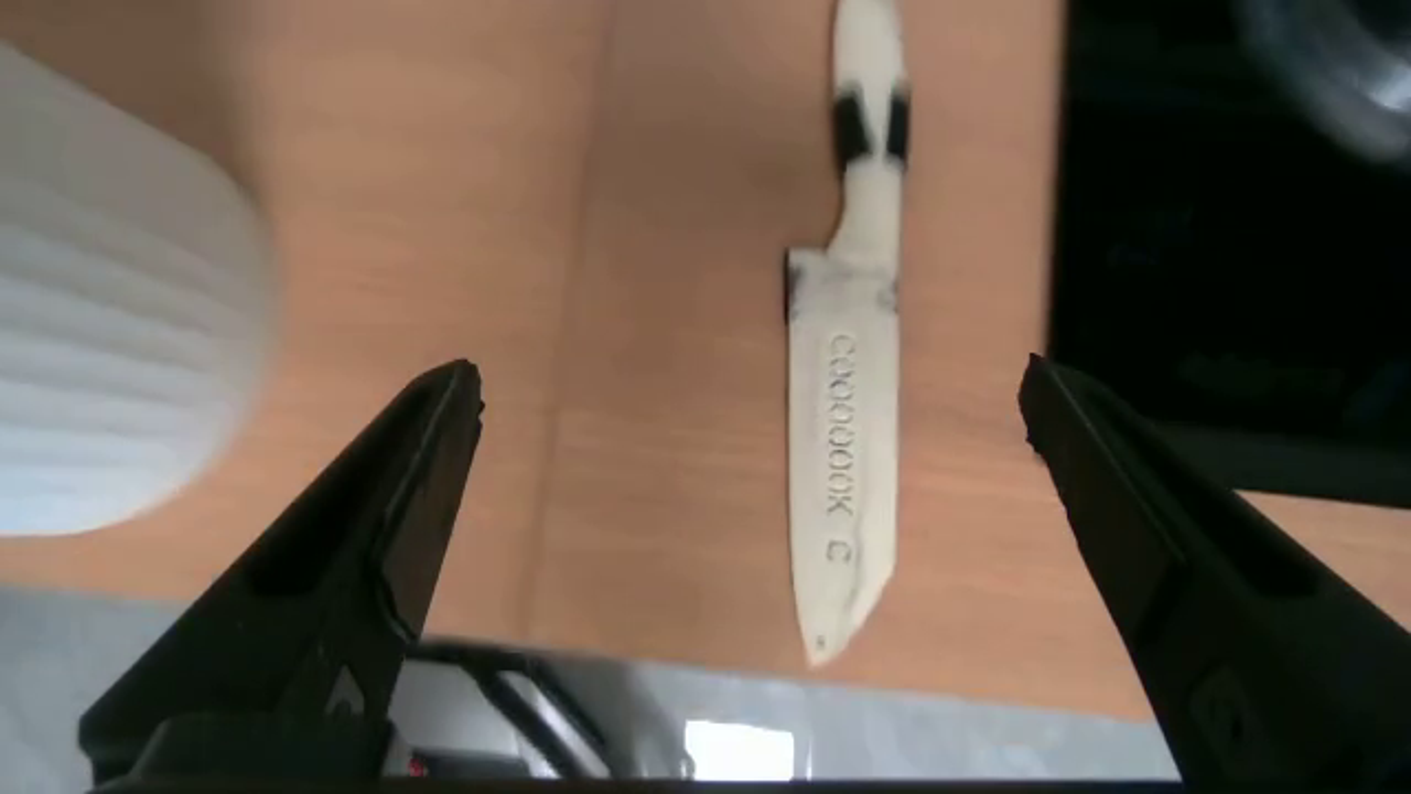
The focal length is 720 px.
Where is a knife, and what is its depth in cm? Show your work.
Pixel: (841, 279)
Edge pixels: (790, 331), (898, 334)
Size in the image = sqrt((898 - 790)^2 + (334 - 331)^2) = 108 px
Real size: about 4.6 cm
Distance from the camera = focal length * real size / size in the image = 720 * 4.6 / 108 = 30.7 cm
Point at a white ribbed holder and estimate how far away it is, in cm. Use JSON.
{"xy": [135, 241], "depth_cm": 23.4}
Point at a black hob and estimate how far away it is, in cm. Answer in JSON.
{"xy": [1231, 232], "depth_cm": 31.5}
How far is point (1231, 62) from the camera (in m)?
0.322
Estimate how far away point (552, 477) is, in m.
0.293
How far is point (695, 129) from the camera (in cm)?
31.8
